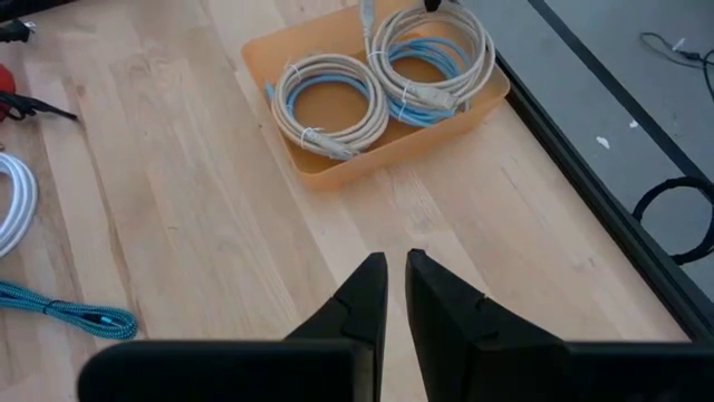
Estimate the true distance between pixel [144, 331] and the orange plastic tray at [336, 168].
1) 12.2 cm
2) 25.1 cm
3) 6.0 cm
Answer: 2) 25.1 cm
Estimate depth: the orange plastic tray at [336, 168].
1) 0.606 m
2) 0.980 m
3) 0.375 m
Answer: 3) 0.375 m
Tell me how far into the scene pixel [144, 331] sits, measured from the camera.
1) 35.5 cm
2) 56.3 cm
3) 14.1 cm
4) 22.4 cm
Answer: 1) 35.5 cm
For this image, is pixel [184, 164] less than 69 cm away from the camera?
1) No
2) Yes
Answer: 2) Yes
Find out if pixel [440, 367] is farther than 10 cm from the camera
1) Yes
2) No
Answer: 2) No
